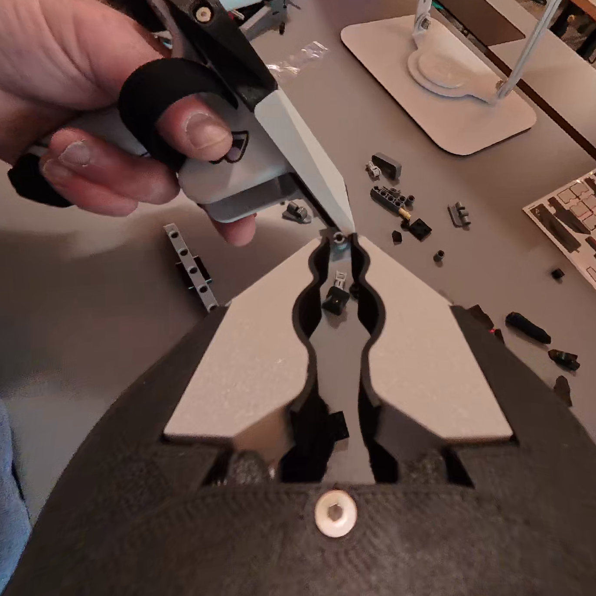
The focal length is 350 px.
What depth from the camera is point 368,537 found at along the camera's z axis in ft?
0.161

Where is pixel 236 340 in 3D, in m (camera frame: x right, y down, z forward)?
(-0.014, 0.009, 0.087)

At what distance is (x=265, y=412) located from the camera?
7.0cm

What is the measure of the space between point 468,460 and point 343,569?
1.08 inches

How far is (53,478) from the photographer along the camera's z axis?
0.208 metres

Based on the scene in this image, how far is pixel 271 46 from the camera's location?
1.213 ft

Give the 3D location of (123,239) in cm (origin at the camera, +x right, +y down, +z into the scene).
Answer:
(-12.2, -4.4, 26.5)

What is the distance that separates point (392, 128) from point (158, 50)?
10.38 inches

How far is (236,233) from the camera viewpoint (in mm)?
191

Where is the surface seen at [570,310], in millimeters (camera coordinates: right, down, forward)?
(240, 10, 279)

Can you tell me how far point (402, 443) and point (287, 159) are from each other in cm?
11.6

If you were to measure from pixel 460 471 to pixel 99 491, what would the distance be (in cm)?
5.9

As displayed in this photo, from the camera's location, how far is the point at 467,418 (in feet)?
0.213

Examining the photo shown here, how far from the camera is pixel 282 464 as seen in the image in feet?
0.713

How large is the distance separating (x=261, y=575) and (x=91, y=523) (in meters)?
0.028

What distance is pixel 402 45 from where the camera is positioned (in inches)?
15.69

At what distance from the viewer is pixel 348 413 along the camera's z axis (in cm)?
23.3
